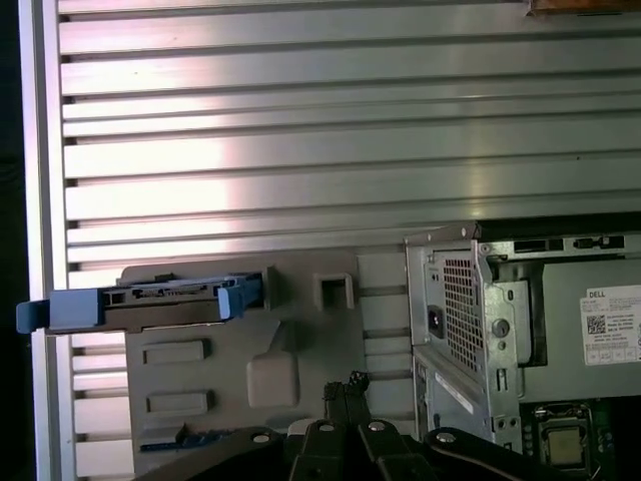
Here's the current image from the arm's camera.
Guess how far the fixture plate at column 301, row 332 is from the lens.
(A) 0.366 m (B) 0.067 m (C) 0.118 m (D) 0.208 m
(A)
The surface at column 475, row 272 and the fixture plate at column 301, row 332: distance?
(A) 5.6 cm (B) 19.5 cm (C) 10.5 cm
(B)
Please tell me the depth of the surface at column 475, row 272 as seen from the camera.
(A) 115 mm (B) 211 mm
(B)
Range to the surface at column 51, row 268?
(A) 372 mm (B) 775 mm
(A)
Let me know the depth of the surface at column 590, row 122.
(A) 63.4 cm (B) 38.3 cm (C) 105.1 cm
(B)
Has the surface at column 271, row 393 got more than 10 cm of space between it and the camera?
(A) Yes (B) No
(A)
